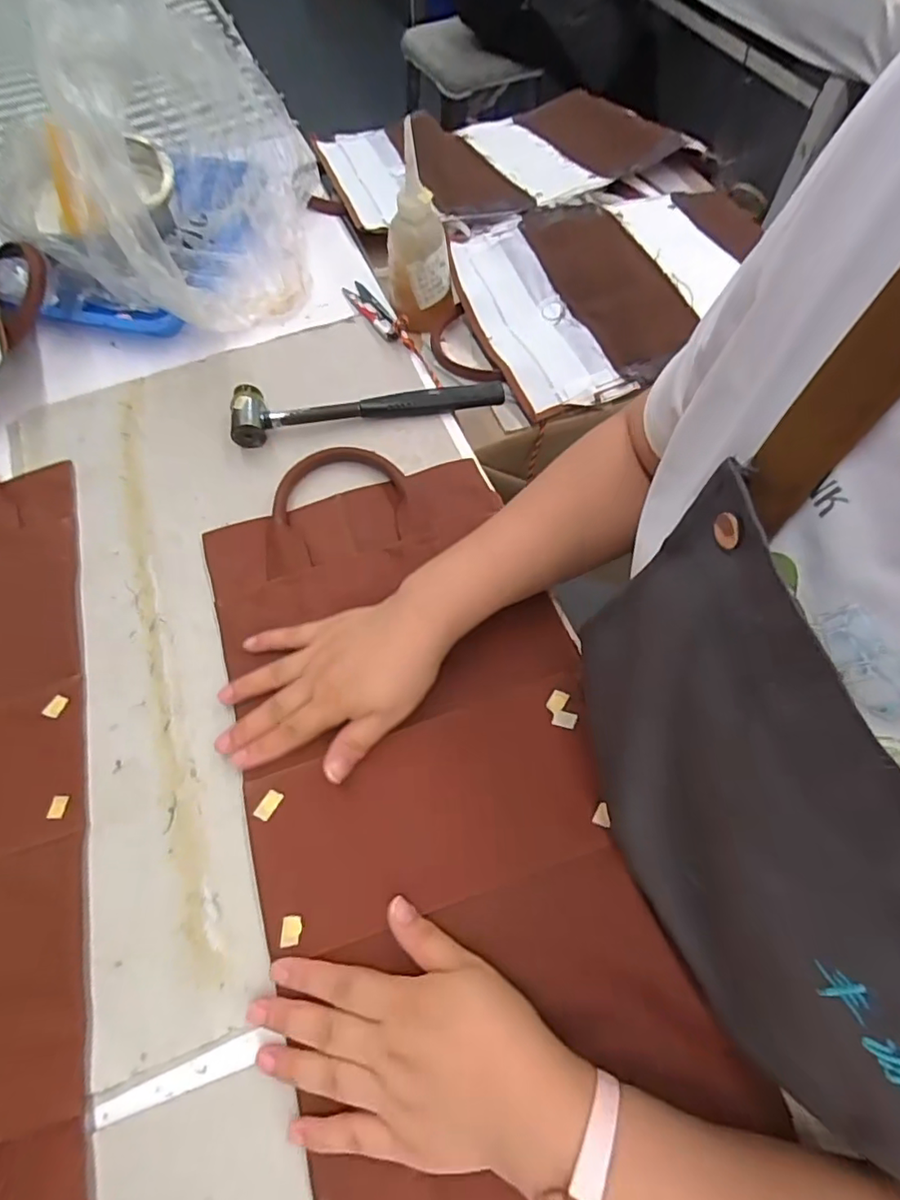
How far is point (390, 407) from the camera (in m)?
0.493
